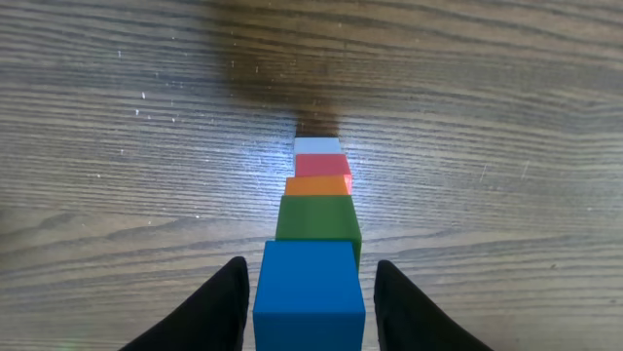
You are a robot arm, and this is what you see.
closer: the blue cube at (x=310, y=287) or the pale cube at (x=318, y=146): The blue cube
the surface at (x=613, y=181) observed depth: 20.5 centimetres
distance from camera to the surface at (x=259, y=242): 22.0 centimetres
